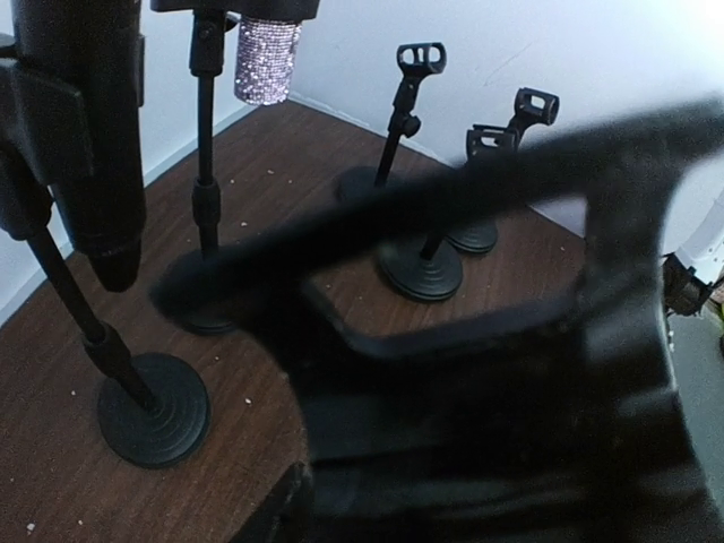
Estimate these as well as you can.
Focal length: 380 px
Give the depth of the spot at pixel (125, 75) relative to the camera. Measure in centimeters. 7.0
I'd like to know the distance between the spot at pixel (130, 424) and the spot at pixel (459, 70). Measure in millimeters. 689
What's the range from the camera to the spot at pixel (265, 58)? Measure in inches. 7.5
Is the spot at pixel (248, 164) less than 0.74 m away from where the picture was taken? Yes.
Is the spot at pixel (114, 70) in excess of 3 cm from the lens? Yes.
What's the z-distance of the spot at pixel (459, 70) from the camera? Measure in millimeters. 585
